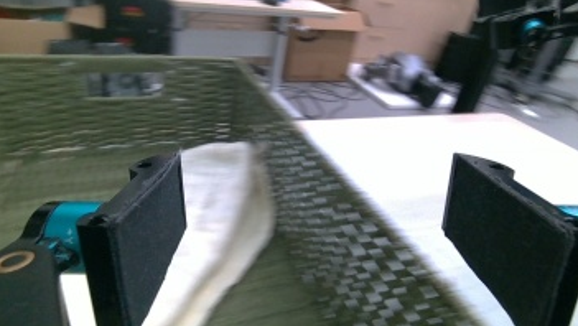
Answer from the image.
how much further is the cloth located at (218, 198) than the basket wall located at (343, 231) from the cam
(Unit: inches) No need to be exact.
by 5 in
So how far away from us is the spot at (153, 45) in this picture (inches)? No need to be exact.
It's 104 in away.
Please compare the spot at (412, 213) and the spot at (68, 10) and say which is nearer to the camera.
Going with the spot at (412, 213).
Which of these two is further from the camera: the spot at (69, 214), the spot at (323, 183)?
The spot at (323, 183) is the farther one.
